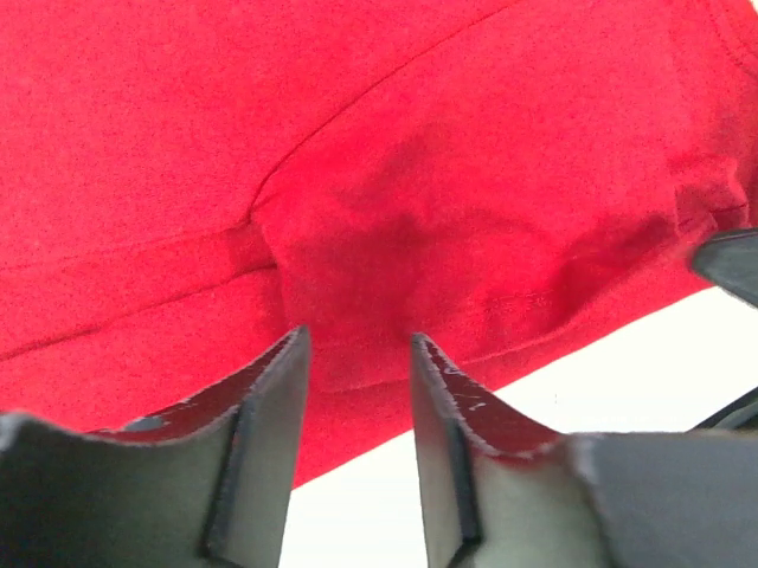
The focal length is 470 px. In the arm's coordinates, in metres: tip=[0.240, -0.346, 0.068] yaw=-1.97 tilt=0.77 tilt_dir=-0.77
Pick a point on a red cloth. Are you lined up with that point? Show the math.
Red cloth: at (490, 176)
Going straight down, the gripper lands at: (331, 315)
Gap right in the picture ≈ 0.072 m
Gap up in the picture ≈ 0.056 m
Picture right, in the arm's axes = (cos(yaw), sin(yaw)) = (cos(-1.97), sin(-1.97)) = (-0.389, -0.921)
Picture up, in the arm's axes = (-sin(yaw), cos(yaw)) = (0.921, -0.389)
Move = gap right * picture right + gap up * picture up = 0.072 * (-0.389, -0.921) + 0.056 * (0.921, -0.389) = (0.024, -0.088) m
Target = tip + move = (0.240, -0.346) + (0.024, -0.088) = (0.264, -0.434) m
Distance to move = sqrt(0.024^2 + (-0.088)^2) = 0.091 m
Lined up (within 0.02 m)? 0.091 >= 0.02, so no
